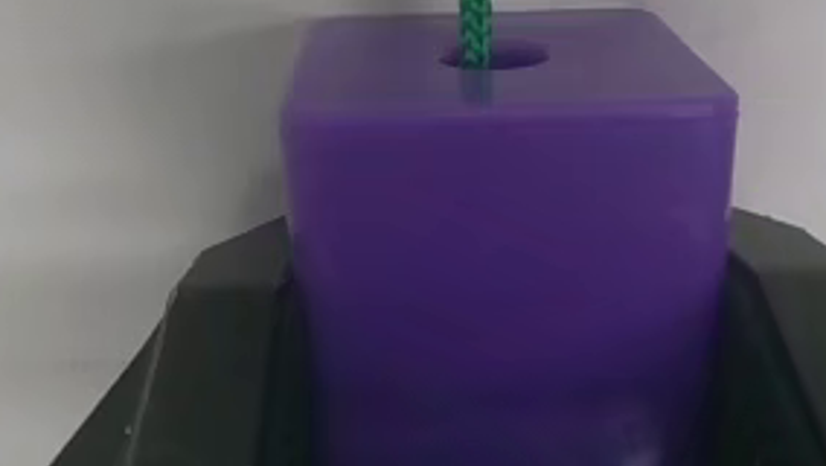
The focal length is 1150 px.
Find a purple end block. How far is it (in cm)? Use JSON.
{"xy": [513, 228], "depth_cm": 7.4}
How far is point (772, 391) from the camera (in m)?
0.07
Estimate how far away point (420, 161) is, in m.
0.07
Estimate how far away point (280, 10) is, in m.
0.11
